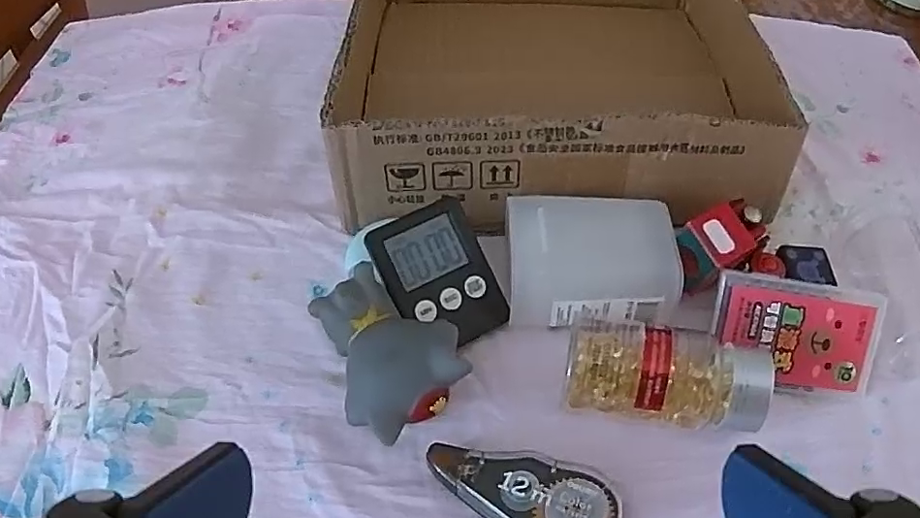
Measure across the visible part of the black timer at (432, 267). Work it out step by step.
Real span ≈ 6.7 cm
Edge pixels: (407, 214), (468, 342)
Span in the image = √((468 - 407)² + (342 - 214)²) = 142 px
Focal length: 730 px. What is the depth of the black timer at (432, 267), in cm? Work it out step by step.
Distance from the camera = focal length × real span / span in the image = 730 × 6.7 / 142 = 34.4 cm
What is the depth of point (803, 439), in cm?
31.7
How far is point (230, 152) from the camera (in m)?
0.428
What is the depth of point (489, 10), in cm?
52.7
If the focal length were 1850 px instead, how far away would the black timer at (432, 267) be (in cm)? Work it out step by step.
Distance from the camera = focal length × real span / span in the image = 1850 × 6.7 / 142 = 87.3 cm
